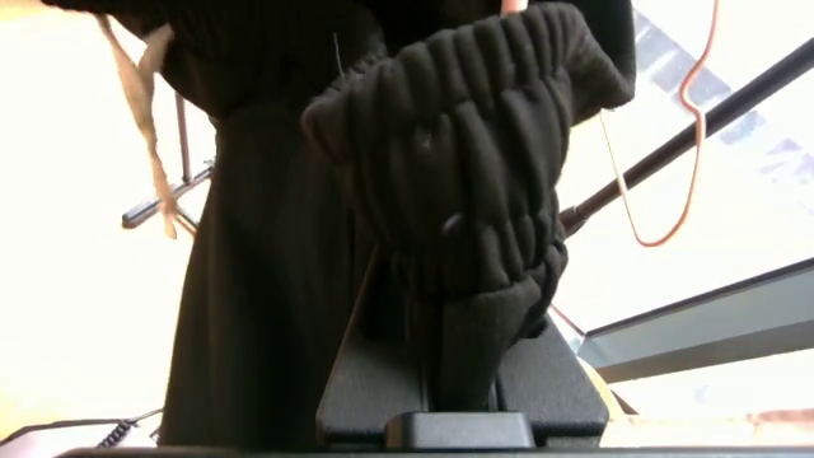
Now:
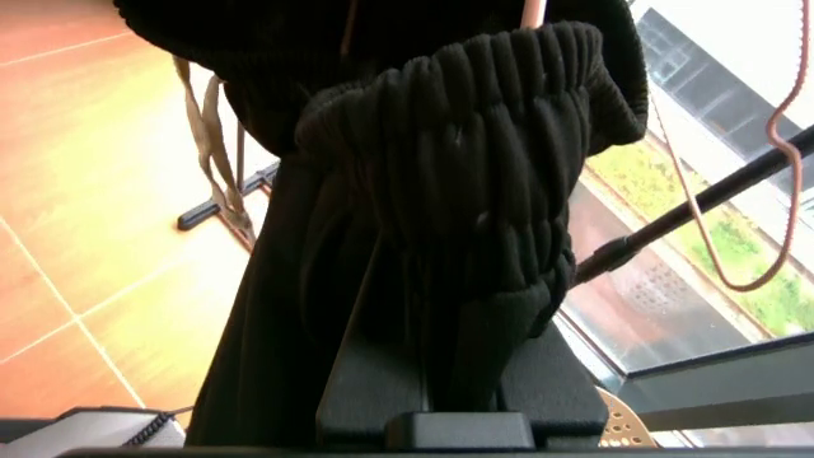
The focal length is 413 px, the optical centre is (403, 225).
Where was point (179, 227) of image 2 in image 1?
[124, 224]
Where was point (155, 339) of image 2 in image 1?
[108, 344]
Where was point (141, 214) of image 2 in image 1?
[79, 214]
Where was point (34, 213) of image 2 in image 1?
out of view
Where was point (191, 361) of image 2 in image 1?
[150, 364]
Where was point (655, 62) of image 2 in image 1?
hidden
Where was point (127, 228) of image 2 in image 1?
[64, 230]
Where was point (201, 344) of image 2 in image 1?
[159, 344]
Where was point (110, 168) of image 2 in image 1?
[36, 166]
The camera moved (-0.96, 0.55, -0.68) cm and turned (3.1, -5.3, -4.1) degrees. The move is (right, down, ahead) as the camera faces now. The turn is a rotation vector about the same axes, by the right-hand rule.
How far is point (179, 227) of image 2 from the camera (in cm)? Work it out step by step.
In image 1: (124, 224)
Lens distortion: small
Without the rotation = (124, 224) rotated by (-3.1, 5.3, 4.1) degrees = (176, 228)
Disparity in x = 176 - 179 = -3 px, too small to triangulate
Depth ≈ 113.3 cm
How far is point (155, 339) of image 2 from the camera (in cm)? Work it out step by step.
In image 1: (108, 344)
Lens distortion: small
Without the rotation = (108, 344) rotated by (-3.1, 5.3, 4.1) degrees = (150, 341)
Disparity in x = 150 - 155 = -5 px, too small to triangulate
Depth ≈ 97.7 cm
